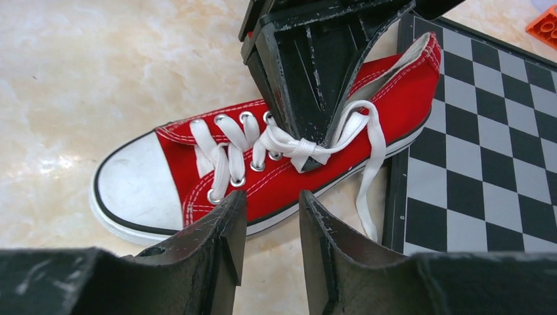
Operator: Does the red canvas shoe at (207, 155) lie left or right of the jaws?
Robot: left
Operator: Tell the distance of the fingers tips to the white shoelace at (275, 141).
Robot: 1.4 inches
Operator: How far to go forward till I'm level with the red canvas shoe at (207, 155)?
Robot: 1.3 inches
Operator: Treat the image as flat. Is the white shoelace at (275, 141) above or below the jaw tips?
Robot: above
